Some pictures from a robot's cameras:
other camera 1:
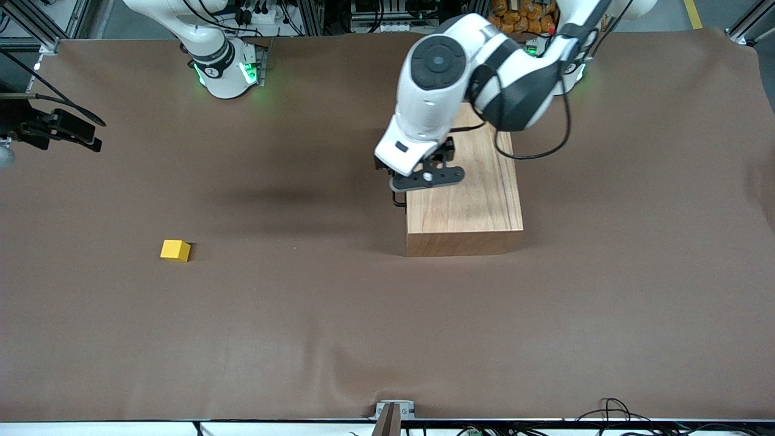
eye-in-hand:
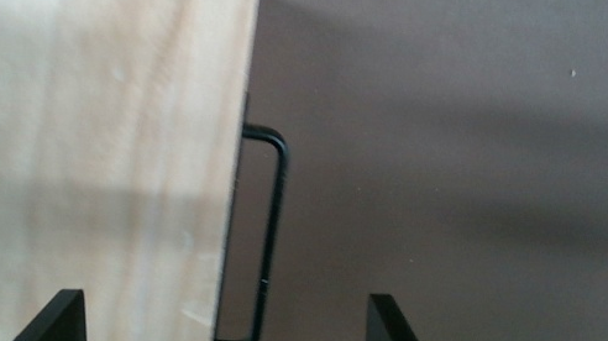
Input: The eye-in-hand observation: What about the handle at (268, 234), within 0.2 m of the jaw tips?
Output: yes
